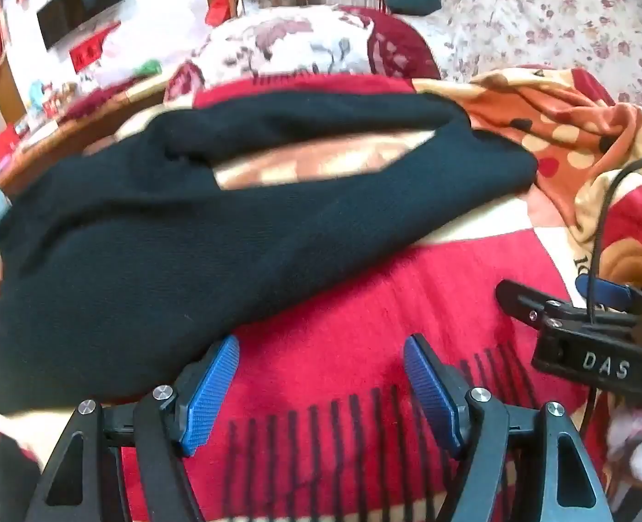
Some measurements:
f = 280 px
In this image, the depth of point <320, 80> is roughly 328 mm.
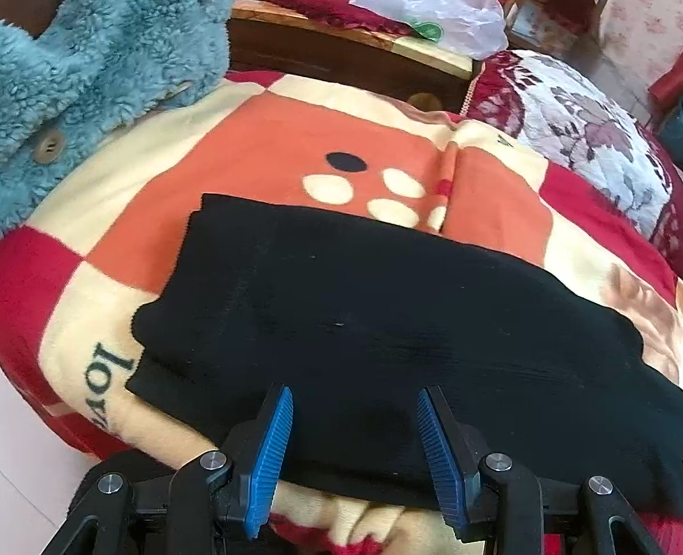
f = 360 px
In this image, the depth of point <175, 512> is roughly 55 mm.
